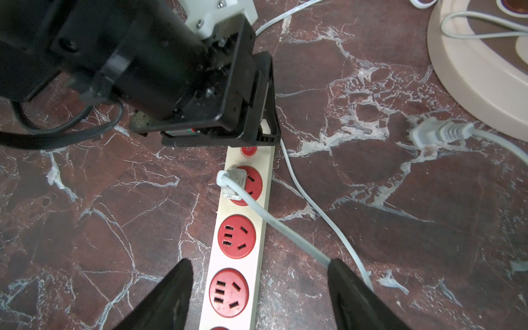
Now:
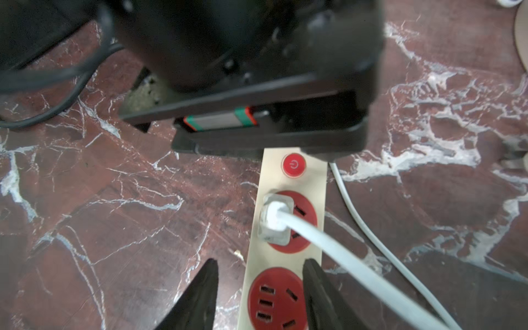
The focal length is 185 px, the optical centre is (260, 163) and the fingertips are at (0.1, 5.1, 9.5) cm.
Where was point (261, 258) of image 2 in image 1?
[226, 210]
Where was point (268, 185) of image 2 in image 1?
[230, 163]
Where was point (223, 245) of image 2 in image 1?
[209, 207]
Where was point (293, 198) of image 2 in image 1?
[246, 170]
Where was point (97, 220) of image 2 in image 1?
[120, 197]
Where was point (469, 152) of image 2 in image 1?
[381, 130]
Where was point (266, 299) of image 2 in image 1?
[228, 233]
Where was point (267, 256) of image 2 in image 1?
[230, 208]
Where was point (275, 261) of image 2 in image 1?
[235, 211]
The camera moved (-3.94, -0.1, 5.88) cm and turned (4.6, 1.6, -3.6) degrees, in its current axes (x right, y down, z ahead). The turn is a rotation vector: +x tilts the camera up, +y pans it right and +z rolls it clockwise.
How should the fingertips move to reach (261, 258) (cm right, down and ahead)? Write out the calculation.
In image 1: (226, 210)
Lens distortion: small
Corrected for the turn = (226, 210) rotated by (-4.6, -1.6, 3.6) degrees = (216, 224)
Disparity in x = 216 - 261 = -45 px
Pixels from centre = 216 - 260 = -44 px
Depth = (focal length * move right - pixels from centre * move ahead) / disparity = (185 * (-3.94) - (-44) * 5.88) / (-45) = (-728.9 - (-258.72)) / (-45) = -470.18 / (-45) = 10.4 cm
Right of the camera ≈ 0.1 cm
Down from the camera ≈ 5.0 cm
Offset = (right, down, depth) - fingertips = (0.1, 5.0, 10.4) - (0.1, 5.1, 9.5) = (0.0, -0.1, 0.9) cm
If I closed now, would that point be between the fingertips? maybe
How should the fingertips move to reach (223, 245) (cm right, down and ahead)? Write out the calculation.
In image 1: (209, 207)
Lens distortion: small
Corrected for the turn = (209, 207) rotated by (-4.6, -1.6, 3.6) degrees = (199, 220)
Disparity in y = 220 - 245 = -25 px
Pixels from centre = 220 - 163 = 57 px
Depth = (focal length * move down - pixels from centre * move ahead) / disparity = (185 * (-0.1) - 57 * 5.88) / (-25) = (-18.5 - 335.16) / (-25) = -353.66 / (-25) = 14.1 cm
Right of the camera ≈ -2.8 cm
Down from the camera ≈ 5.8 cm
Offset = (right, down, depth) - fingertips = (-2.8, 5.8, 14.1) - (0.1, 5.1, 9.5) = (-2.9, 0.7, 4.6) cm
If I closed now, would that point be between the fingertips? no
